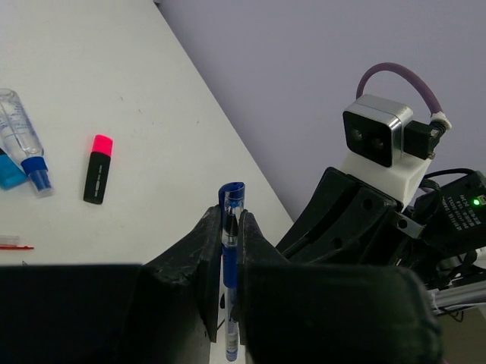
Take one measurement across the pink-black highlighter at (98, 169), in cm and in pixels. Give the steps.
True span ≈ 2.4 cm
Endpoints: (88, 168), (107, 171)
Span in pixels = √((107 - 88)² + (171 - 168)²) = 19 px
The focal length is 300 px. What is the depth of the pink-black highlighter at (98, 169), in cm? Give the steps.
Distance from the camera = focal length · true span / span in pixels = 300 · 2.4 / 19 = 37.9 cm
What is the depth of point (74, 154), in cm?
39.9
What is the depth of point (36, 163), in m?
0.334
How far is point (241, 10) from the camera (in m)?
0.711
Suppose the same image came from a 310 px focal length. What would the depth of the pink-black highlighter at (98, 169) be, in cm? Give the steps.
Distance from the camera = focal length · true span / span in pixels = 310 · 2.4 / 19 = 39.2 cm
